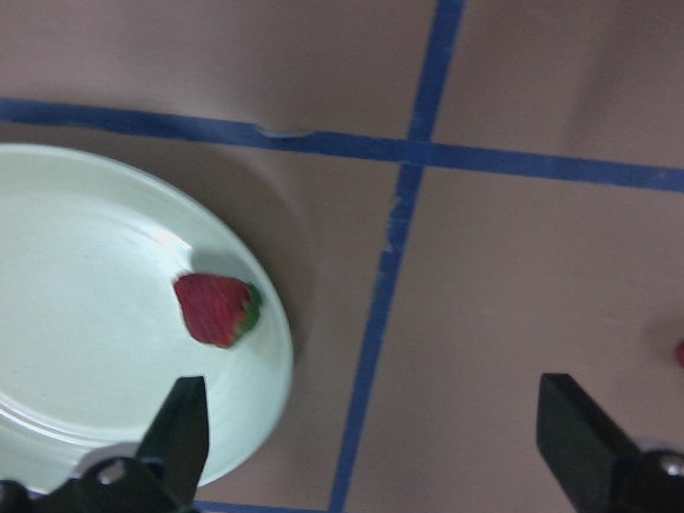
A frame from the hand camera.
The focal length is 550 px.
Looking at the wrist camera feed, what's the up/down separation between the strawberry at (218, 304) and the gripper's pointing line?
Up 0.2 inches.

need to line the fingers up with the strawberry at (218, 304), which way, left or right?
Left.

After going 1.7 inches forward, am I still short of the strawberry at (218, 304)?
Yes.

